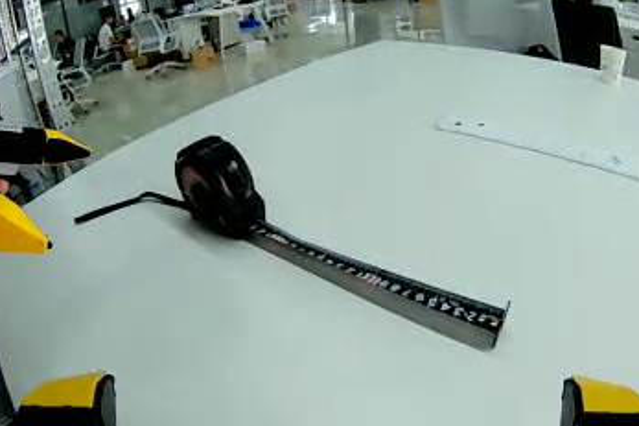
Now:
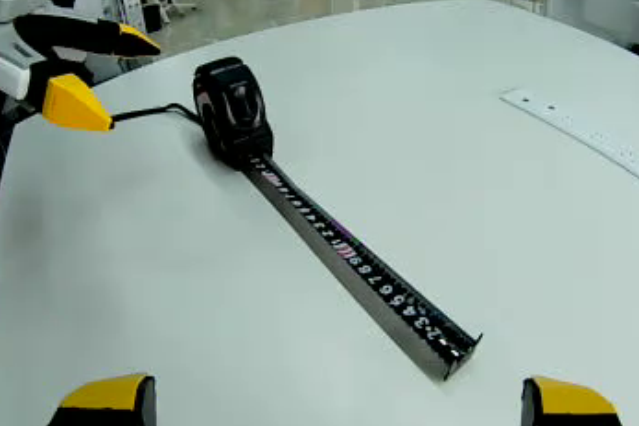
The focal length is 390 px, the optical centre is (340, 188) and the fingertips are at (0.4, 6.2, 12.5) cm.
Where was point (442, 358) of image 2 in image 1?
[488, 330]
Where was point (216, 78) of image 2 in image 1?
[205, 158]
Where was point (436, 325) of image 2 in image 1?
[470, 310]
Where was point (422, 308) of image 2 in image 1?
[455, 302]
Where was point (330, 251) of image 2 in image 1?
[360, 284]
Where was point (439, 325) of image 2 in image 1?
[472, 309]
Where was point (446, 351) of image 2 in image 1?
[487, 324]
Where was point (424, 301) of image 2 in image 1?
[454, 296]
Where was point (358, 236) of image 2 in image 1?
[375, 265]
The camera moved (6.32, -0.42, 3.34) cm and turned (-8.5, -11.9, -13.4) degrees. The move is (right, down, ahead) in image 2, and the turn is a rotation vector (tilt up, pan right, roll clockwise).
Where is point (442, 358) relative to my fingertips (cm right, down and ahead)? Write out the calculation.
In image 1: (488, 330)
Lens distortion: large, but it has little effect on this depth
Without the rotation = (488, 330) rotated by (8.5, 11.9, 13.4) degrees = (545, 319)
Parallax in x = 545 - 442 = 103 px
Pixels from centre = 545 - 340 = 205 px
Depth = (focal length * move right - pixels from centre * move ahead) / parallax = (390 * 6.32 - 205 * 3.34) / 103 = (2464.8 - 684.7) / 103 = 1780.1 / 103 = 17.3 cm
Right of the camera ≈ 5.0 cm
Down from the camera ≈ 8.3 cm
Offset = (right, down, depth) - fingertips = (5.0, 8.3, 17.3) - (0.4, 6.2, 12.5) = (4.6, 2.1, 4.8) cm
Between the fingers? no
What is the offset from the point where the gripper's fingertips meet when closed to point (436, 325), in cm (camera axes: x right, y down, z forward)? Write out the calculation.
In image 1: (470, 310)
Lens distortion: large, but it has little effect on this depth
Without the rotation = (470, 310) rotated by (8.5, 11.9, 13.4) degrees = (532, 294)
Parallax in x = 532 - 436 = 96 px
Pixels from centre = 532 - 340 = 192 px
Depth = (focal length * move right - pixels from centre * move ahead) / parallax = (390 * 6.32 - 192 * 3.34) / 96 = (2464.8 - 641.28) / 96 = 1823.52 / 96 = 19.0 cm
Right of the camera ≈ 5.0 cm
Down from the camera ≈ 7.1 cm
Offset = (right, down, depth) - fingertips = (5.0, 7.1, 19.0) - (0.4, 6.2, 12.5) = (4.6, 0.9, 6.5) cm
Between the fingers? no
